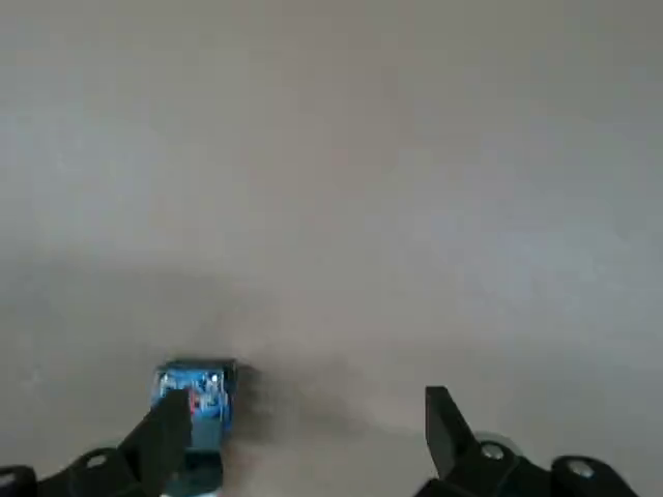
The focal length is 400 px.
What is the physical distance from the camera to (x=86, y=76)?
0.739 feet

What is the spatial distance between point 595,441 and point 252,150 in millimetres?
252

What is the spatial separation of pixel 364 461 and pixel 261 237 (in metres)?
0.135

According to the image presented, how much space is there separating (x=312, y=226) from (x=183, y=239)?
0.234 ft

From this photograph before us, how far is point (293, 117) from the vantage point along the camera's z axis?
22.8 centimetres

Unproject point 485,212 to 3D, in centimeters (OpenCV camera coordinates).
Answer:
(8.7, -2.1, 22.8)

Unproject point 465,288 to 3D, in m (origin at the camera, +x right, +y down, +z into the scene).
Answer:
(0.074, 0.021, 0.225)

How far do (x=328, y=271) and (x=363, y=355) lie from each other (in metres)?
0.050

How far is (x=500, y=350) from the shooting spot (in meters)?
0.223

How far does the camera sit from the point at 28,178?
0.723 ft

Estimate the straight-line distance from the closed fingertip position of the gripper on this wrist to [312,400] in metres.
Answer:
0.069

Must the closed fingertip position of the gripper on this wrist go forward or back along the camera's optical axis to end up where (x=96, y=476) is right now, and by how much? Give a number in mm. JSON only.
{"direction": "back", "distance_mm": 66}

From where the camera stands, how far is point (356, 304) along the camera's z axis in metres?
0.223

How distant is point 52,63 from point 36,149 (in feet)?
0.164

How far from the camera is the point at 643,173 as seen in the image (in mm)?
232

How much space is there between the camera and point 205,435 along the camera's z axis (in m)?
0.194

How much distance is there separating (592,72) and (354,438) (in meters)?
0.252

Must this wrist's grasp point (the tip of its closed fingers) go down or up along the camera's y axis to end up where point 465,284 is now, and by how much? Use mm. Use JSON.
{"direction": "up", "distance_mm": 36}

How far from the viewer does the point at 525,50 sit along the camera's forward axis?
23.5 centimetres

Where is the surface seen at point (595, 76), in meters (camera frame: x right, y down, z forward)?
(0.155, -0.103, 0.235)

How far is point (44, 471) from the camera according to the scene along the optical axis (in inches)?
8.32

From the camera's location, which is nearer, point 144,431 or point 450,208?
point 144,431

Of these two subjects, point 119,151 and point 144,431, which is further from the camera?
point 119,151

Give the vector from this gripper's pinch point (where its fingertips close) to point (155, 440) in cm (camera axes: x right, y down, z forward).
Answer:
(-4.2, -0.1, -4.3)
